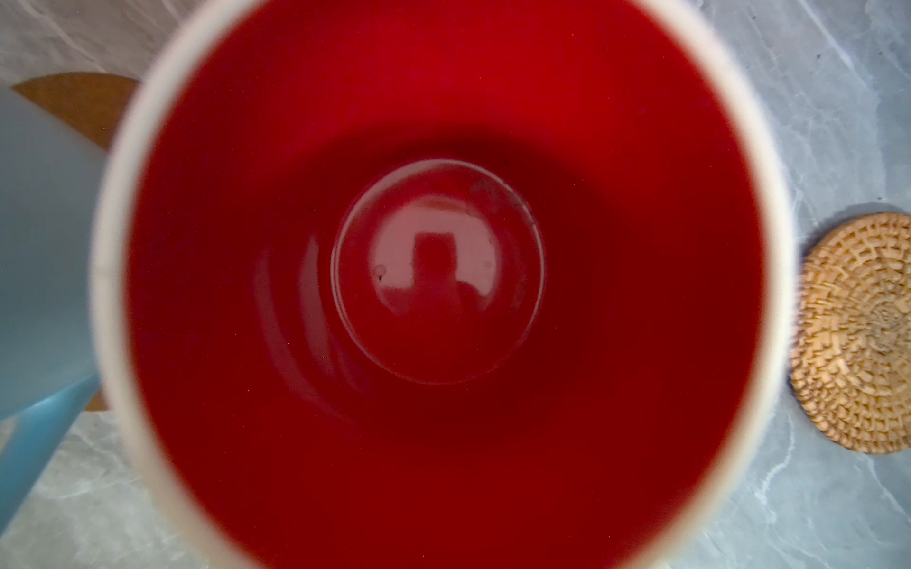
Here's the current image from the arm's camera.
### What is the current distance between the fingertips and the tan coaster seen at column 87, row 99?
The gap between the jaw tips and the tan coaster seen at column 87, row 99 is about 16.4cm.

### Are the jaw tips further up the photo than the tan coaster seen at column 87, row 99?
No.

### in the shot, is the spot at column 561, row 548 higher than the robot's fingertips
No.

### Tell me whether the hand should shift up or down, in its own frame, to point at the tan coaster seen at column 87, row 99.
In the gripper frame, pointing straight at the tan coaster seen at column 87, row 99 requires the gripper to move up.

